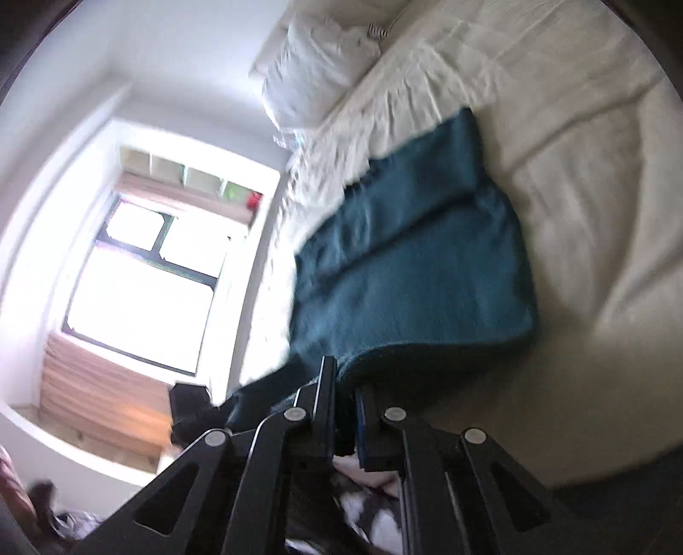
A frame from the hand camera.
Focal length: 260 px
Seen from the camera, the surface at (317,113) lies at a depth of 102.6 centimeters.
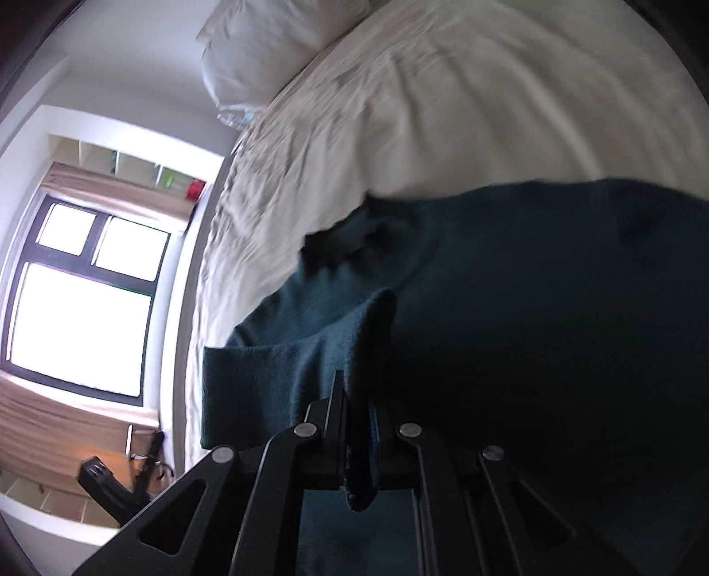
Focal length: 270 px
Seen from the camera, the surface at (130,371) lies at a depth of 160.7 centimeters.
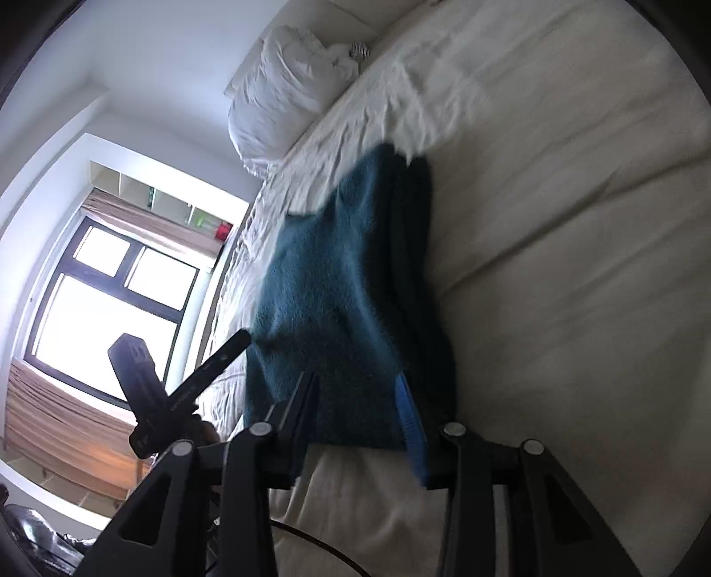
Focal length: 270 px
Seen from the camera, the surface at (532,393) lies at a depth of 8.6 centimeters.
